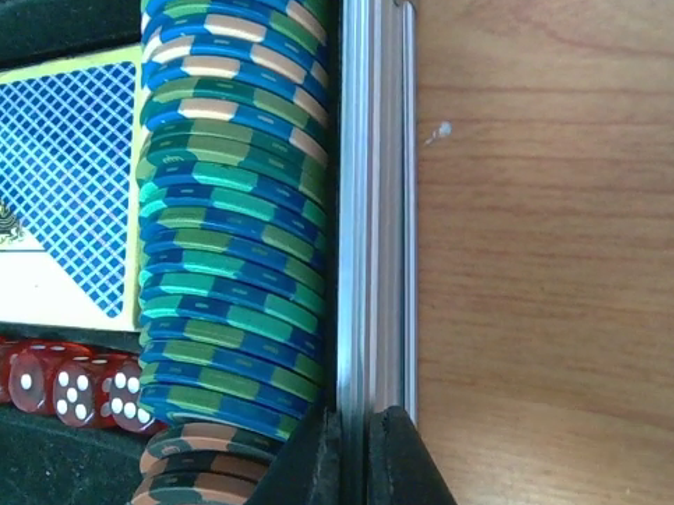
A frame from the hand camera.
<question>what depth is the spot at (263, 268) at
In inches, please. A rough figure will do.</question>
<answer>4 in.</answer>
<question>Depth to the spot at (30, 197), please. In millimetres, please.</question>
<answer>135 mm.</answer>
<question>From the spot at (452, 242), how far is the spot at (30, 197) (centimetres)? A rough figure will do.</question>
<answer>10 cm.</answer>
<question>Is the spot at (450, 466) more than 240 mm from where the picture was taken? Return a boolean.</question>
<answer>False</answer>
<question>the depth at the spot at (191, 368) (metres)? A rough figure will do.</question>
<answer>0.09 m.</answer>
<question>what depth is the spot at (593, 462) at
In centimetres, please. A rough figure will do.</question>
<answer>10 cm.</answer>
